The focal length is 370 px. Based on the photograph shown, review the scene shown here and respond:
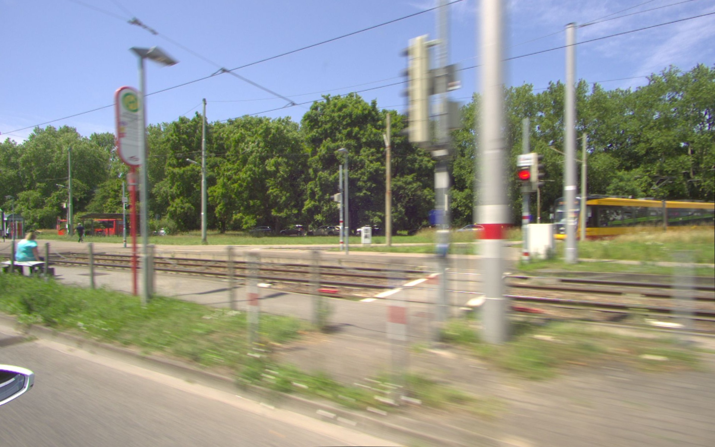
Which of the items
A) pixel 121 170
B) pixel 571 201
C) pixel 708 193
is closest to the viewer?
pixel 571 201

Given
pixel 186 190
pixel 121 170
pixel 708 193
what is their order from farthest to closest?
pixel 121 170
pixel 708 193
pixel 186 190

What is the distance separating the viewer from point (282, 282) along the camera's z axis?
1027cm

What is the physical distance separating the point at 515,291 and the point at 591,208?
73.3 feet

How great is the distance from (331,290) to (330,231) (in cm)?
4214

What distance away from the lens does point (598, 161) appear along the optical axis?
5635 centimetres

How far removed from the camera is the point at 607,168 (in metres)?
56.1

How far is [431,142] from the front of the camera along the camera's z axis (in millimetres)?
5295

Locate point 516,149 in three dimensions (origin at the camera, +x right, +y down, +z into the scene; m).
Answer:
(23.62, -11.52, 54.44)

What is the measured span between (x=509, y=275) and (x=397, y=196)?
30900 mm

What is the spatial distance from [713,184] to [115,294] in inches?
2584

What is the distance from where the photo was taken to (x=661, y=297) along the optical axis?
7385 mm

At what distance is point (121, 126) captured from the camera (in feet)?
21.5

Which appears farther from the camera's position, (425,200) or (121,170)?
(121,170)

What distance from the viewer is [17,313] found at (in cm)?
611

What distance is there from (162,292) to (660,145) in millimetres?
70033

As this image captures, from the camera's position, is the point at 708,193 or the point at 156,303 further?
the point at 708,193

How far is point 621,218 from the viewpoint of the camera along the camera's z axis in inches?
1100

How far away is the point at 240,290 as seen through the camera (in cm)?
762

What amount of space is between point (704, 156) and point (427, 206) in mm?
39924

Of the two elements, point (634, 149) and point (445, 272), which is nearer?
point (445, 272)

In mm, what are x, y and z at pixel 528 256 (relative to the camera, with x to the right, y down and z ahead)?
(5310, 792, 11406)

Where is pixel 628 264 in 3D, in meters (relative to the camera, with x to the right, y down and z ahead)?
(8.83, 1.07, 11.91)
